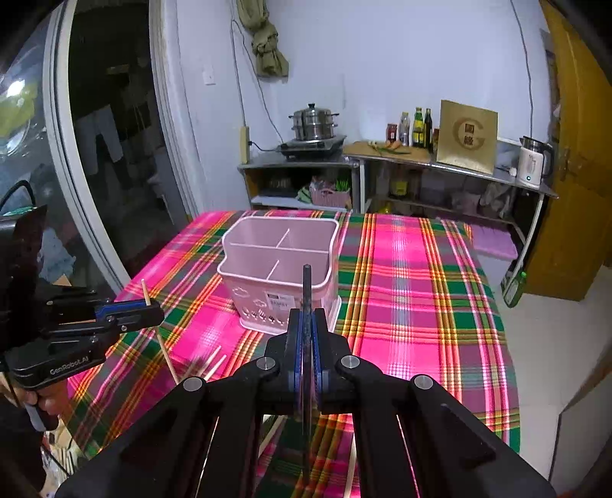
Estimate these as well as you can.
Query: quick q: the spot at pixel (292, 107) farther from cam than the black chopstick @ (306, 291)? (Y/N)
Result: Y.
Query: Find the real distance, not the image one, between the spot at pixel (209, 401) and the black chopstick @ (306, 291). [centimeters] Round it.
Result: 8
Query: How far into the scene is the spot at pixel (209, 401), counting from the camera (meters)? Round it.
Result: 0.06
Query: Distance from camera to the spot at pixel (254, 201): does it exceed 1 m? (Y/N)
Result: Y.
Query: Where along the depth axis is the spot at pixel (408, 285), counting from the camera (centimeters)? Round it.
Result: 38
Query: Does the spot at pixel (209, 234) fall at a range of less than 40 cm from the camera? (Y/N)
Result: N.
